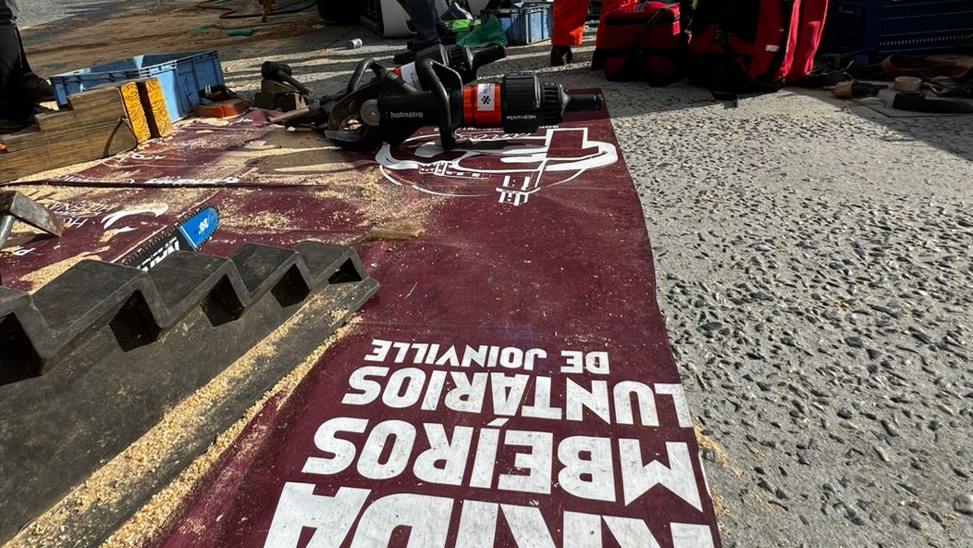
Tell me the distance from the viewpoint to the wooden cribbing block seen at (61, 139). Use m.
Close to 2.054 metres.
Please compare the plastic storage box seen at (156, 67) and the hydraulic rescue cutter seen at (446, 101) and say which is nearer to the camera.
The hydraulic rescue cutter is nearer the lens.
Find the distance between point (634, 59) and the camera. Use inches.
Around 103.8 inches.
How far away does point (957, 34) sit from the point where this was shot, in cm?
Somewhere near 258.8 centimetres.
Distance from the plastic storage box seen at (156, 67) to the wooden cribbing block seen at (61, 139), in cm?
Around 43.8 centimetres, point to point.
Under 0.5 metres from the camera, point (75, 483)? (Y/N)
N
